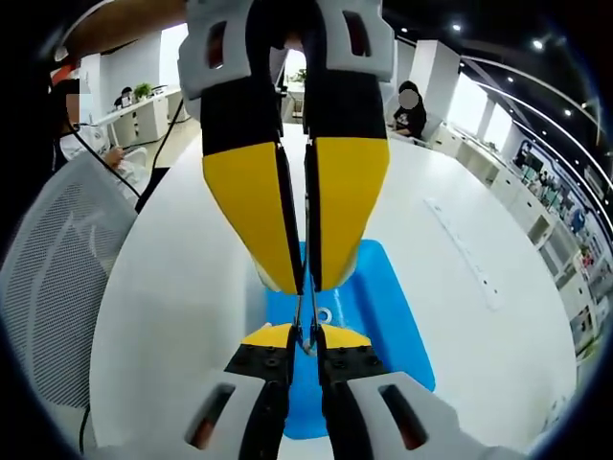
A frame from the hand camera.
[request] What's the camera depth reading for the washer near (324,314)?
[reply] The washer near (324,314) sits about 19.5 centimeters away.
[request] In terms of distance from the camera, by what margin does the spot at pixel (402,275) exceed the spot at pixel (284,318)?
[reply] My estimate is 6.3 centimeters.
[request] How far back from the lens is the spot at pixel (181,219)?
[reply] The spot at pixel (181,219) sits about 26.3 centimeters away.
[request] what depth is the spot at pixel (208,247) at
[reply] 23.7 centimeters, roughly.
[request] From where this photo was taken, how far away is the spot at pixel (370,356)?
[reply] Its depth is about 7.1 centimeters.
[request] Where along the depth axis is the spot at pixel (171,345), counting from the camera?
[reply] It's roughly 14.3 centimeters from the lens.
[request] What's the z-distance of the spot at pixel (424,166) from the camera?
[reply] 57.9 centimeters from the camera.
